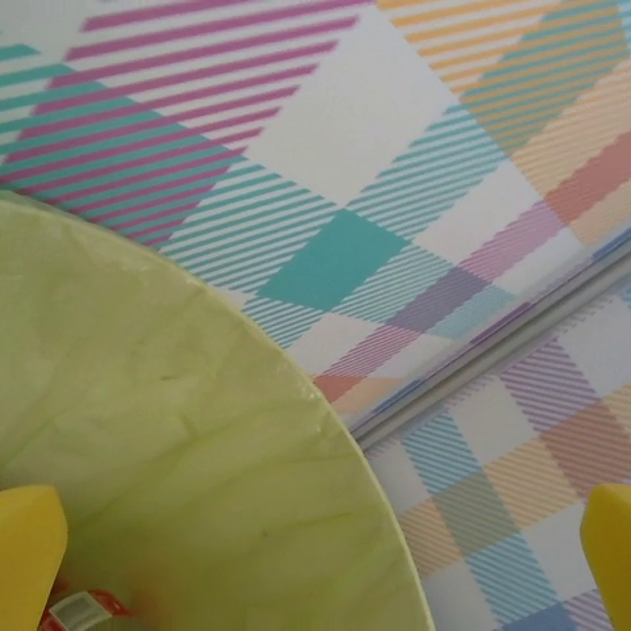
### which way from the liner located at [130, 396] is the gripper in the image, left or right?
Right.

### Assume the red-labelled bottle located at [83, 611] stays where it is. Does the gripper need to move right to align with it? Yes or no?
No.

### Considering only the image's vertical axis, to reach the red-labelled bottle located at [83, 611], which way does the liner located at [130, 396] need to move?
Down.

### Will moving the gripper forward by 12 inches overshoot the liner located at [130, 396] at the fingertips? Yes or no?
Yes.

